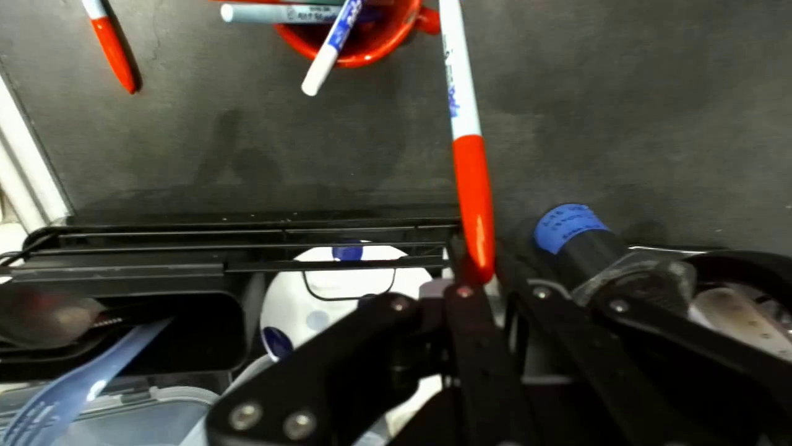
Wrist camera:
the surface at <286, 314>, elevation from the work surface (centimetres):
8.2
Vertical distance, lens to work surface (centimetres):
36.9
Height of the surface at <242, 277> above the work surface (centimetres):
11.9
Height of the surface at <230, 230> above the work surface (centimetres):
4.0
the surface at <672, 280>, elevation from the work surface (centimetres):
12.2
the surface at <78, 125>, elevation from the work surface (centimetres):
0.0
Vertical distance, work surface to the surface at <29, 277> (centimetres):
11.2
